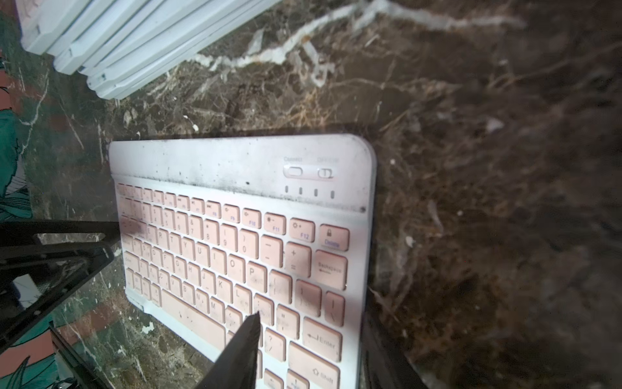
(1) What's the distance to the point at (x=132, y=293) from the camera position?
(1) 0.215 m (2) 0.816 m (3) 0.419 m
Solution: 1
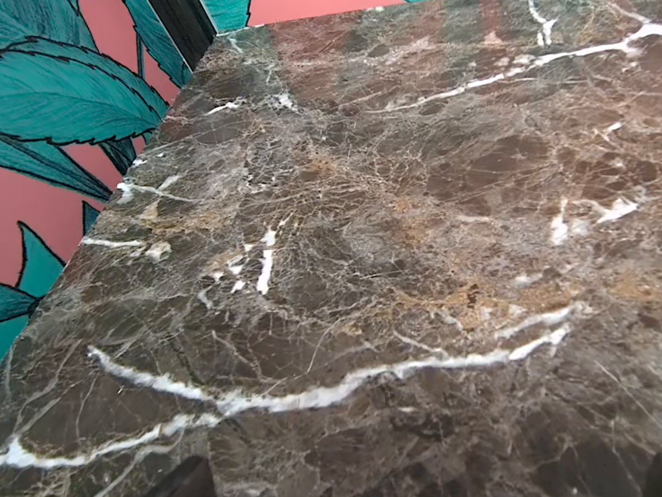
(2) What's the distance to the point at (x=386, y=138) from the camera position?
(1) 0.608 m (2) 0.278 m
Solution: 2
